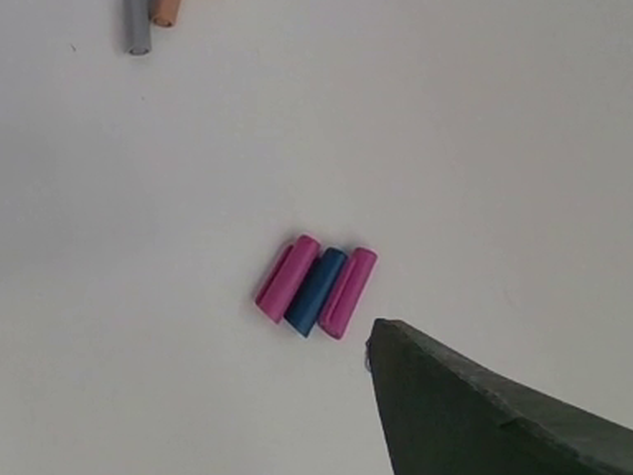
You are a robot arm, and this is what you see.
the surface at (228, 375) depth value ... 32 cm
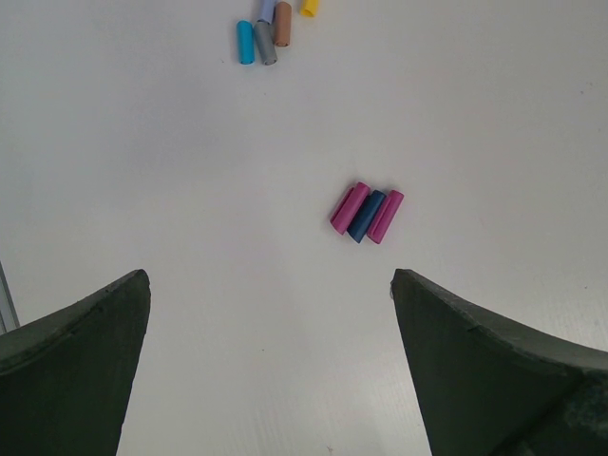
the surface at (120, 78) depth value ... 33 cm
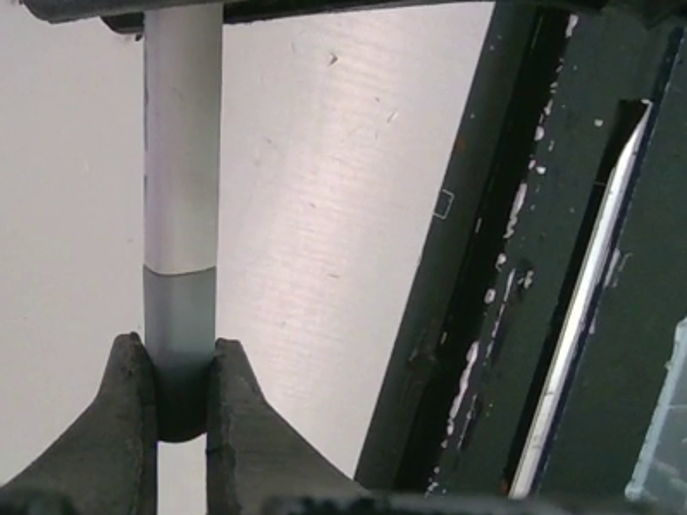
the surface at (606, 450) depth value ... 42 cm
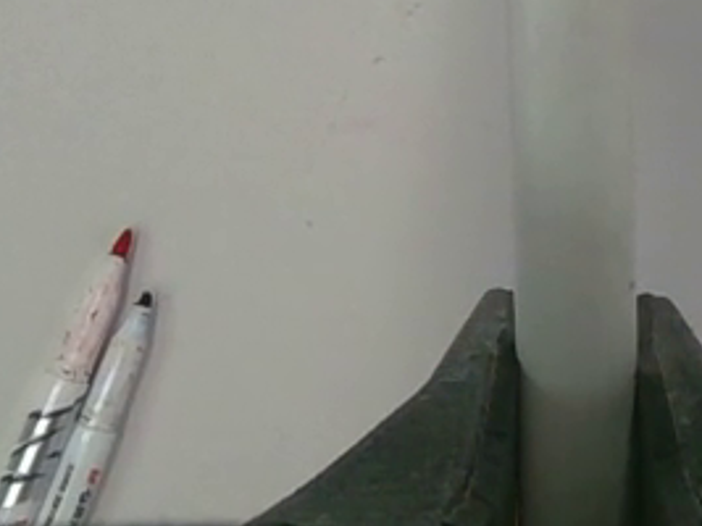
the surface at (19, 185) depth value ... 27 cm
